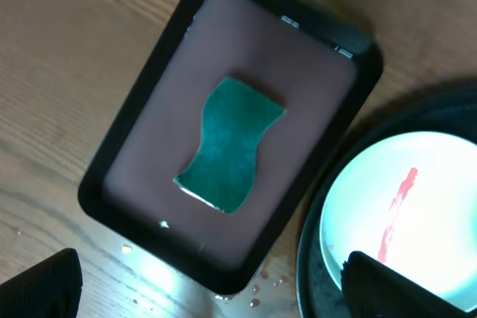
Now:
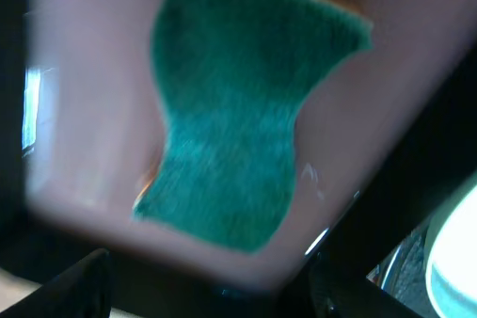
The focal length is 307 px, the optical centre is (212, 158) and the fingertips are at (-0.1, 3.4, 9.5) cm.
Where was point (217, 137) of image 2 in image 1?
[223, 144]
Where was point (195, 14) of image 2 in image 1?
[225, 95]
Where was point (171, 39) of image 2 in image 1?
[214, 102]
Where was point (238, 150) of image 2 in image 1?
[232, 152]
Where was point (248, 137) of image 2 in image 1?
[236, 147]
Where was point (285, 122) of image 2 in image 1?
[252, 145]
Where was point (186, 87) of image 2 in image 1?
[215, 120]
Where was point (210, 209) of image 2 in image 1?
[213, 180]
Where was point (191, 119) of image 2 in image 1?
[213, 135]
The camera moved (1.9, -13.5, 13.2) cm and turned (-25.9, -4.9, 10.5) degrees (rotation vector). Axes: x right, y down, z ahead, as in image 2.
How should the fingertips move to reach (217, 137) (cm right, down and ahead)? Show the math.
Match in image 1: (223, 144)
Lens distortion: small
Without the rotation = (223, 144) rotated by (25.9, 4.9, -10.5) degrees = (236, -13)
Disparity in y = -13 − 137 = -150 px
Pixels from centre = -13 − 158 = -171 px
Depth = (focal length × move down − pixels from centre × move ahead) / disparity = (307 × (-13.5) − (-171) × 13.2) / (-150) = (-4144.5 − (-2257.2)) / (-150) = -1887.3 / (-150) = 12.6 cm
Right of the camera = (x − centre x) × depth / focal length = (217 − 212) × 12.6 / 307 = 0.2 cm
Down from the camera = (y − centre y) × depth / focal length = (137 − 158) × 12.6 / 307 = -0.9 cm
Offset = (right, down, depth) − fingertips = (0.2, -0.9, 12.6) − (-0.1, 3.4, 9.5) = (0.3, -4.3, 3.1) cm
Is that point where the fingertips would close? no
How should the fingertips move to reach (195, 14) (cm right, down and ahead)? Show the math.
Match in image 1: (225, 95)
Lens distortion: small
Without the rotation = (225, 95) rotated by (25.9, 4.9, -10.5) degrees = (228, -82)
Disparity in y = -82 − 14 = -96 px
Pixels from centre = -82 − 158 = -240 px
Depth = (focal length × move down − pixels from centre × move ahead) / disparity = (307 × (-13.5) − (-240) × 13.2) / (-96) = (-4144.5 − (-3168)) / (-96) = -976.5 / (-96) = 10.2 cm
Right of the camera = (x − centre x) × depth / focal length = (195 − 212) × 10.2 / 307 = -0.6 cm
Down from the camera = (y − centre y) × depth / focal length = (14 − 158) × 10.2 / 307 = -4.8 cm
Offset = (right, down, depth) − fingertips = (-0.6, -4.8, 10.2) − (-0.1, 3.4, 9.5) = (-0.5, -8.2, 0.7) cm
Is that point where the fingertips would close? no
